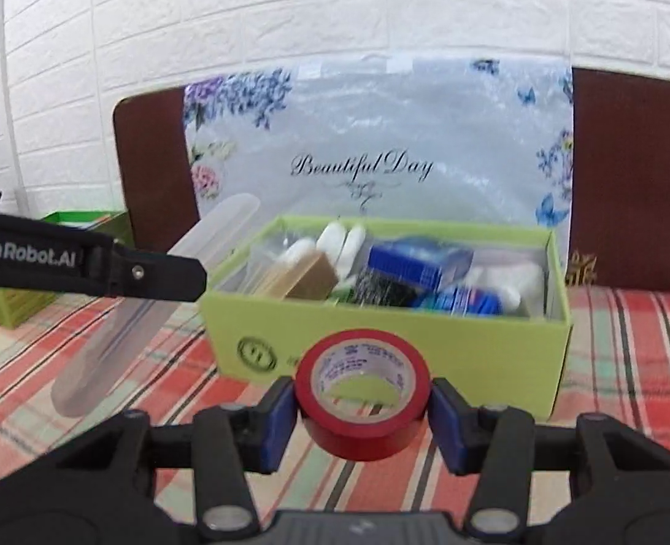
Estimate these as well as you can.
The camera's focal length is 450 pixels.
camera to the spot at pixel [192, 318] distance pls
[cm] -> Somewhere near 48.5 cm.
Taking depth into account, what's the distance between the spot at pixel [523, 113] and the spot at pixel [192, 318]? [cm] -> Somewhere around 41.6 cm.
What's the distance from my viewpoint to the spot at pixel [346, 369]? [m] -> 0.152 m from the camera.
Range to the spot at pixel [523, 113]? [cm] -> I'd say 42.5 cm.
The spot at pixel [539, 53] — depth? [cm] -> Somewhere near 41.0 cm.
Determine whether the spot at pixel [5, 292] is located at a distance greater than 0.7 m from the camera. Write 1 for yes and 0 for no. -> 0
